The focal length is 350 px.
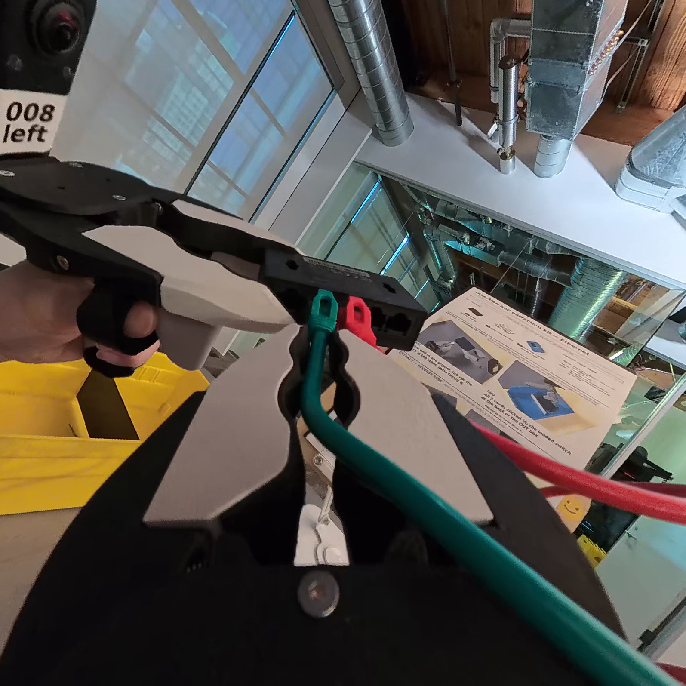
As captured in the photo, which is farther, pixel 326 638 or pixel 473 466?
pixel 473 466

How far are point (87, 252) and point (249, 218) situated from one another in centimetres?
366.2

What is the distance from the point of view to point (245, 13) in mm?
2542

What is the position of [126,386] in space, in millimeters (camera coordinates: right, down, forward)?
(-334, 68, 508)

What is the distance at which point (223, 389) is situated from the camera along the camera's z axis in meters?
0.094

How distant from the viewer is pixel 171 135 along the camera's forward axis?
2577 millimetres

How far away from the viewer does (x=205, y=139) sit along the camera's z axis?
2.777m

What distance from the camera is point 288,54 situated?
292.7 cm

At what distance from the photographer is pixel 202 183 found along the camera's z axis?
294.1cm

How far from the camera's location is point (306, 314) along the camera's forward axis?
164 millimetres

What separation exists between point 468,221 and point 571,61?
6.559 ft

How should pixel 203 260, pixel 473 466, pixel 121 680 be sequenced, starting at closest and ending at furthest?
pixel 121 680 → pixel 473 466 → pixel 203 260

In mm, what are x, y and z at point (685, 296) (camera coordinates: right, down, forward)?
(2161, -289, 2354)

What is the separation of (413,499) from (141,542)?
49 mm

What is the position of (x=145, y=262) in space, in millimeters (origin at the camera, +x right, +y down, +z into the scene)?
(-79, -32, 134)

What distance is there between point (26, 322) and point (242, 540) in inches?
6.95

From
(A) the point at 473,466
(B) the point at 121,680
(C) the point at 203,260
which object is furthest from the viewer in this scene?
(C) the point at 203,260

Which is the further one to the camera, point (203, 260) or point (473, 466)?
point (203, 260)

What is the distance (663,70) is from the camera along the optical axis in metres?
2.383

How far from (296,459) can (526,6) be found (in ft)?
11.680

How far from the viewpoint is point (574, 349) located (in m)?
0.583

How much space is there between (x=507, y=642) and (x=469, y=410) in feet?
1.538
